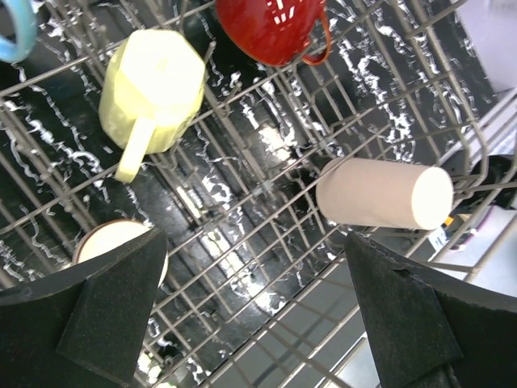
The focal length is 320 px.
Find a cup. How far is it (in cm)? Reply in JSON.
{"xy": [151, 97], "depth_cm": 23.1}
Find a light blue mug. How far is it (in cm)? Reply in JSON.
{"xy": [20, 20], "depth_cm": 22.0}
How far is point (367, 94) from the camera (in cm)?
49.4
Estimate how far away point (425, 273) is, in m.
0.092
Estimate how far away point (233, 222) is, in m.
0.407
